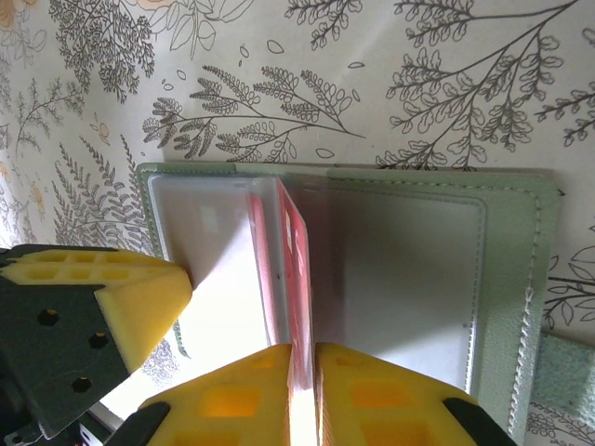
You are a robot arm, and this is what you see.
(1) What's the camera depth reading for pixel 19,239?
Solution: That's 32.5 cm.
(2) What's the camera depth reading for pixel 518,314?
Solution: That's 8.9 cm.
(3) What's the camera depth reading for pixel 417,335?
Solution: That's 10.7 cm.
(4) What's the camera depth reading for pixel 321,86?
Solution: That's 10.9 cm.
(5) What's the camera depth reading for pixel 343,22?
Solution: That's 10.0 cm.
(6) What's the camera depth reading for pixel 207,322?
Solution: That's 16.4 cm.
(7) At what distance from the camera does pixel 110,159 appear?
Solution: Roughly 19.2 cm from the viewpoint.
